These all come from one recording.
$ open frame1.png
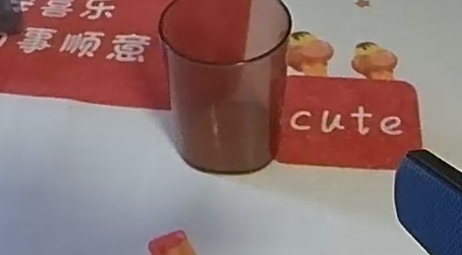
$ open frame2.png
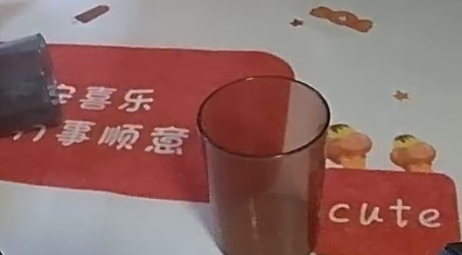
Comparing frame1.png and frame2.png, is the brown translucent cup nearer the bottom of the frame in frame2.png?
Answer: Yes
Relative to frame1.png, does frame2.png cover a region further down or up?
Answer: Up
